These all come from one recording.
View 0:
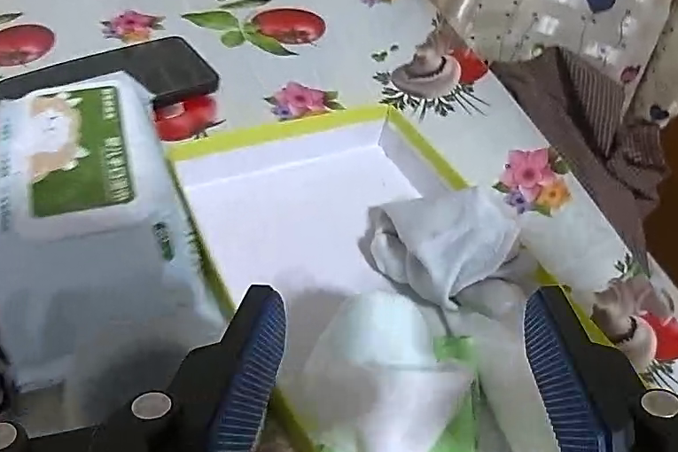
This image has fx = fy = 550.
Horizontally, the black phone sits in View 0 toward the left.
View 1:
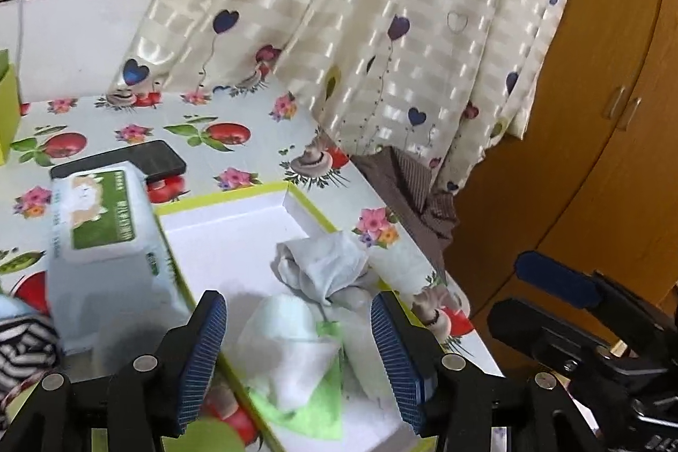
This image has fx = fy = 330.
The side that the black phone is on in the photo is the left.
